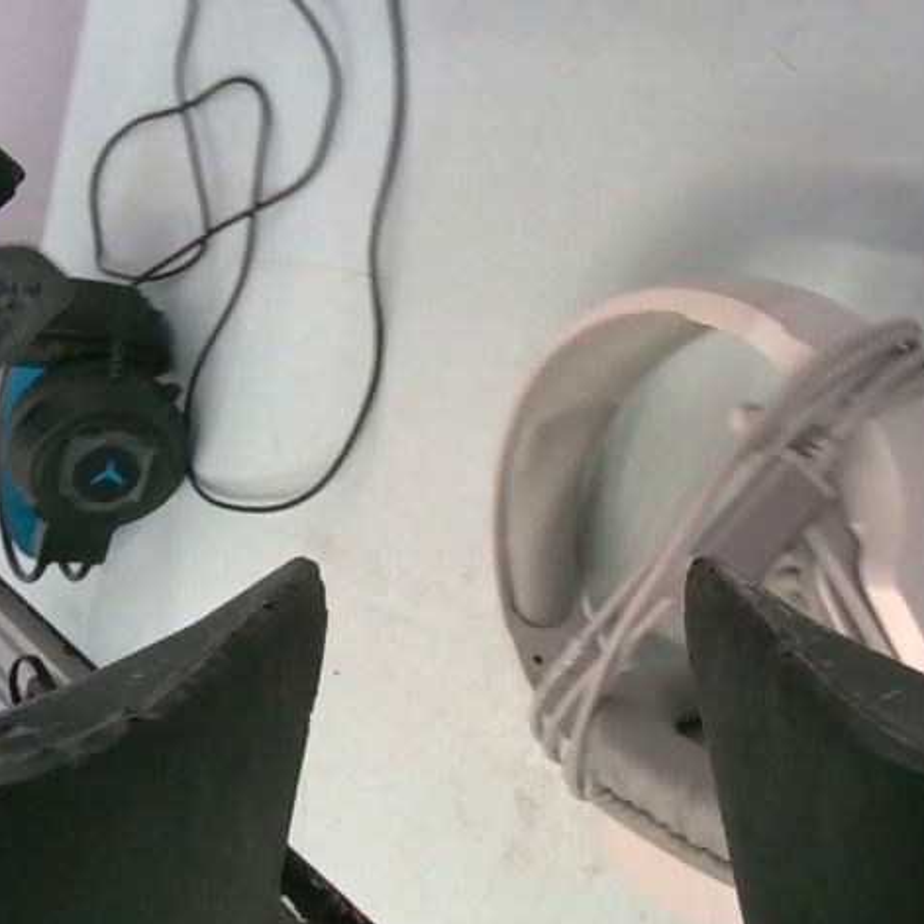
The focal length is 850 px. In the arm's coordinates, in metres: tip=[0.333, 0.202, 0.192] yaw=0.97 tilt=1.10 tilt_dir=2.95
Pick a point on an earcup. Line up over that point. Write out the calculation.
Earcup: at (97, 426)
Where the gripper would land: (836, 551)
Error right in the picture ~ -0.367 m
Error up in the picture ~ 0.070 m
Picture right, in the arm's axes = (cos(yaw), sin(yaw)) = (cos(0.97), sin(0.97)) = (0.565, 0.825)
Picture up, in the arm's axes = (-sin(yaw), cos(yaw)) = (-0.825, 0.565)
Move = error right * picture right + error up * picture up = -0.367 * (0.565, 0.825) + 0.070 * (-0.825, 0.565) = (-0.265, -0.263) m
Target = tip + move = (0.333, 0.202) + (-0.265, -0.263) = (0.068, -0.061) m
Distance to move = sqrt((-0.265)**2 + (-0.263)**2) = 0.373 m
Already lined up (within 0.02 m)? 0.373 >= 0.02, so no
